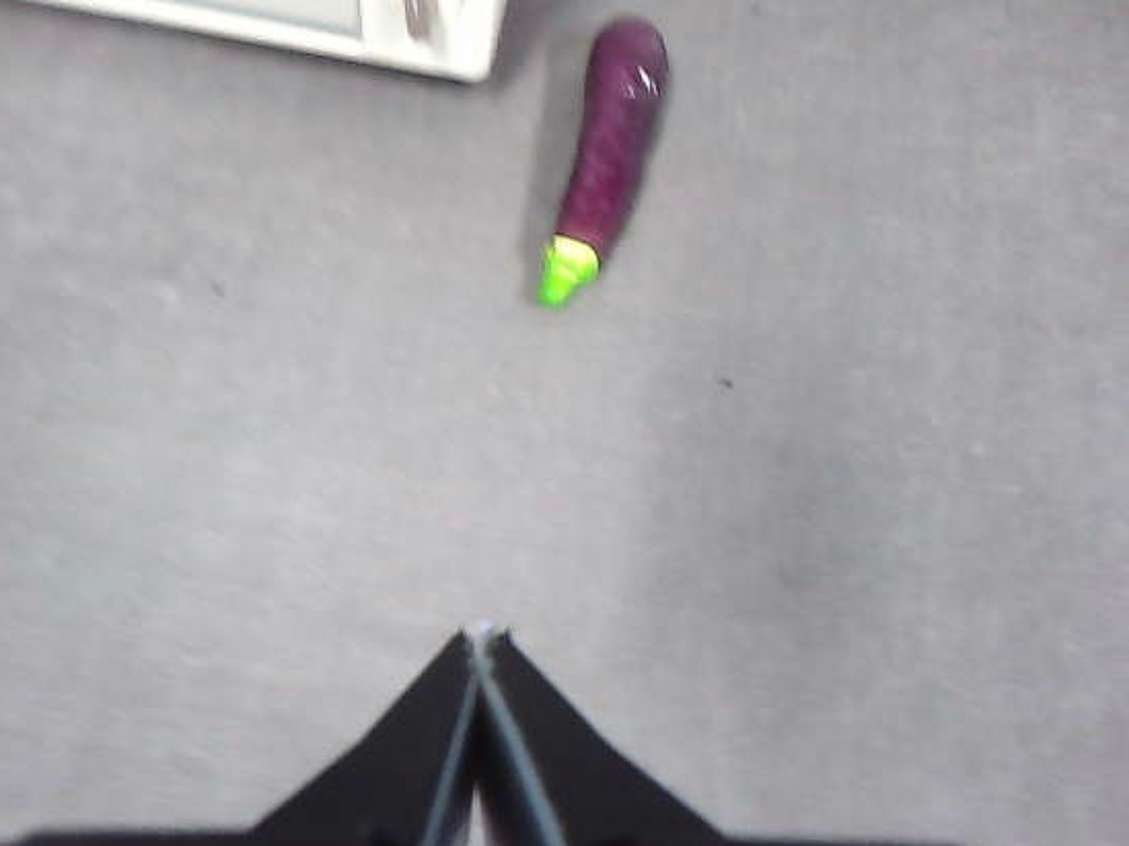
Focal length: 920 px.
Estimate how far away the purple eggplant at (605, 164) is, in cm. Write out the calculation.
True size ≈ 3.3 cm
Edges: (577, 158), (641, 173)
Apparent size = √((641 - 577)² + (173 - 158)²) = 66 px
Distance = focal length × true size / apparent size = 920 × 3.3 / 66 = 46.0 cm
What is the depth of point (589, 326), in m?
0.457
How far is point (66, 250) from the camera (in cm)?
44.6
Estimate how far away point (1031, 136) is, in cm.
52.5
